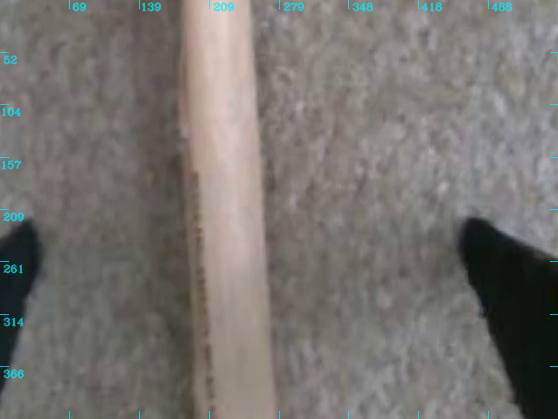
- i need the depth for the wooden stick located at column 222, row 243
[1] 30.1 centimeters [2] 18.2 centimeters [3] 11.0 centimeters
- [3]
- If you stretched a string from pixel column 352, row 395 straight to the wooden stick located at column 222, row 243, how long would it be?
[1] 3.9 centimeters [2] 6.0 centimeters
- [1]
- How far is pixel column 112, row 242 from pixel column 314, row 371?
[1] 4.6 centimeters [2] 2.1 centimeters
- [1]
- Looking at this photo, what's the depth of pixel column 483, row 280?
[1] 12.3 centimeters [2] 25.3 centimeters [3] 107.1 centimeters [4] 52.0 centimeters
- [1]
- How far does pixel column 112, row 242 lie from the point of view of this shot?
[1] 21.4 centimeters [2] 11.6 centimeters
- [2]
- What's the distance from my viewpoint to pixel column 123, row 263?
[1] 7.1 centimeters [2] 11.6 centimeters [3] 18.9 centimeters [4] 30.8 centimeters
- [2]
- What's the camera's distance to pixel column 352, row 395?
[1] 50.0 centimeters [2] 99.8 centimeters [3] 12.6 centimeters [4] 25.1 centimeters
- [3]
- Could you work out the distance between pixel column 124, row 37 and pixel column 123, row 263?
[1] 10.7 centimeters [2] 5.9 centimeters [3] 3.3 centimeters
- [3]
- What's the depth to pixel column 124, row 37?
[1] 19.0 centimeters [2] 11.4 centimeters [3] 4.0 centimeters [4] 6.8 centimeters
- [2]
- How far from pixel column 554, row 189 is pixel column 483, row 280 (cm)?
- 2.1 centimeters.
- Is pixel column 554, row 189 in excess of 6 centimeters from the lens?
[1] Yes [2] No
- [1]
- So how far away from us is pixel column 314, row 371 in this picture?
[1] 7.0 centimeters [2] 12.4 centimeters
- [2]
